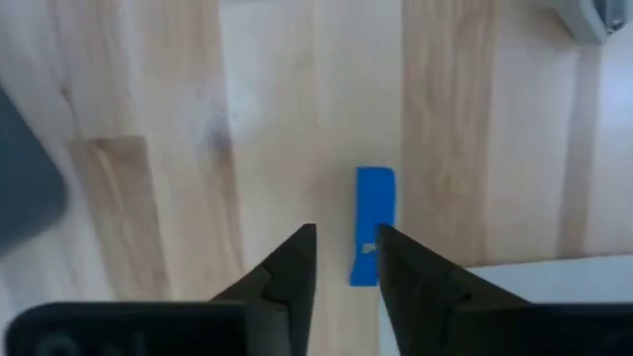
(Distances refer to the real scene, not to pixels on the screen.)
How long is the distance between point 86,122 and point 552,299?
0.266m

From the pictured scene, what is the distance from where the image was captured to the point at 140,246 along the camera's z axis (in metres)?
0.173

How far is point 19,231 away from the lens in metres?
0.167

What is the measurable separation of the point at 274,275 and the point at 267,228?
10.8cm

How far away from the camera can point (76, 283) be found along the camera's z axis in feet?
0.576

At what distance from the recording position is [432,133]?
167 mm

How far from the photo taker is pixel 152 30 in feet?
0.494

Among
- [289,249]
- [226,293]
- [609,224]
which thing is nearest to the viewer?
[226,293]

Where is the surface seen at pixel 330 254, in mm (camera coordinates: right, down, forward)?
(7, 41, 179)

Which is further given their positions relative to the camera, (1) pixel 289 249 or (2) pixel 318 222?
(2) pixel 318 222

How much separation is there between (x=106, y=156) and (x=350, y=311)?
15.7 cm

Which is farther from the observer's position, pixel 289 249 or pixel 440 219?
pixel 440 219

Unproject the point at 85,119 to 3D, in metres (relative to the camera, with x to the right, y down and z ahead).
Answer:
(-0.116, -0.031, 0.158)

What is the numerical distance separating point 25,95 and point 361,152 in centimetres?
16.8

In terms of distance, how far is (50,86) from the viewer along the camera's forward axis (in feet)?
0.505

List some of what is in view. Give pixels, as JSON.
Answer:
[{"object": "small blue stapler", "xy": [373, 226]}]

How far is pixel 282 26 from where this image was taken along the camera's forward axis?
0.153 metres

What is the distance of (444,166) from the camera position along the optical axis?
17.1cm
